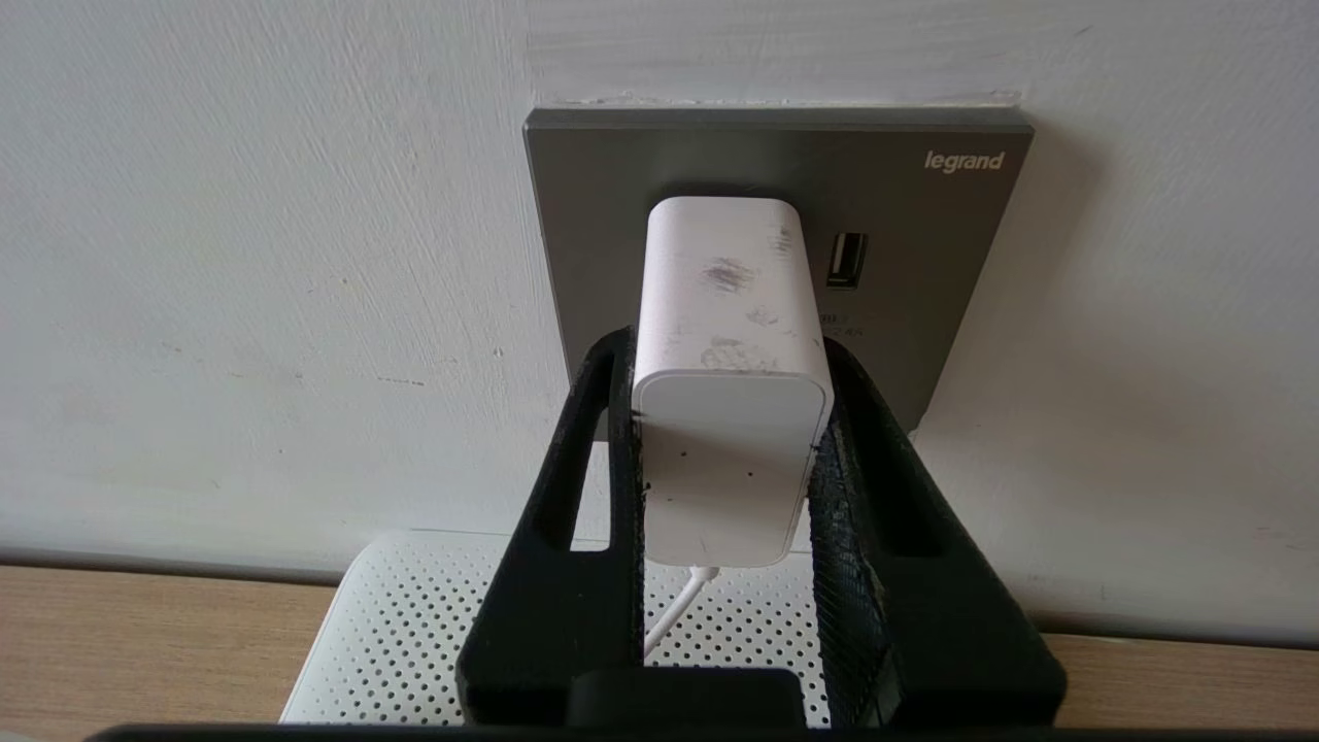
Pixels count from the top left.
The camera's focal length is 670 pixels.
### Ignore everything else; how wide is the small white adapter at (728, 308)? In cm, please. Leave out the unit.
2.9

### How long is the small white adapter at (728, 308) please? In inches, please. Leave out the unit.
2.8

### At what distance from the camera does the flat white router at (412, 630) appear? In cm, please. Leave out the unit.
22.6

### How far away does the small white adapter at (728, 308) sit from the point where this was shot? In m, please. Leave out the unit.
0.105

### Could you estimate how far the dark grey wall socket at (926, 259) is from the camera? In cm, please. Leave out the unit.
13.1

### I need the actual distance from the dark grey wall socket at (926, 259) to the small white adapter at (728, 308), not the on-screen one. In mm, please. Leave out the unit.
51

